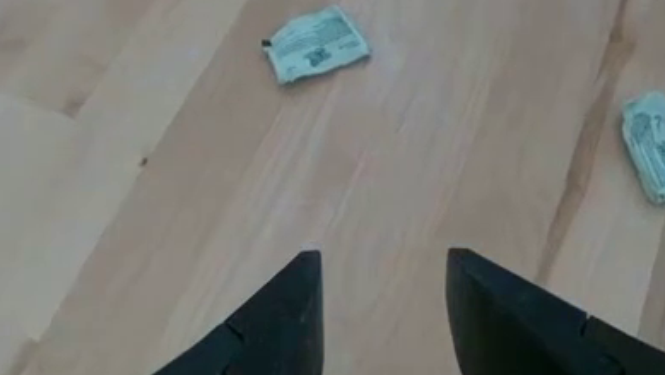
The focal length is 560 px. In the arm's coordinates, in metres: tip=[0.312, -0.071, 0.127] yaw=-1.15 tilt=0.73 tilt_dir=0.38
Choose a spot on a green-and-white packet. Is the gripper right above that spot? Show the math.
Green-and-white packet: pixel (664, 172)
Going straight down, the gripper lands at: (343, 334)
Offset right in the picture ≈ 0.149 m
Offset up in the picture ≈ 0.071 m
Picture right, in the arm's axes = (cos(yaw), sin(yaw)) = (cos(-1.15), sin(-1.15)) = (0.408, -0.913)
Picture up, in the arm's axes = (-sin(yaw), cos(yaw)) = (0.913, 0.408)
Move = offset right · picture right + offset up · picture up = 0.149 · (0.408, -0.913) + 0.071 · (0.913, 0.408) = (0.126, -0.107) m
Goal = tip + move = (0.312, -0.071) + (0.126, -0.107) = (0.438, -0.178) m
Length of the move = √(0.126² + (-0.107)²) = 0.165 m
Lined up (within 0.02 m)? 0.165 ≥ 0.02, so no
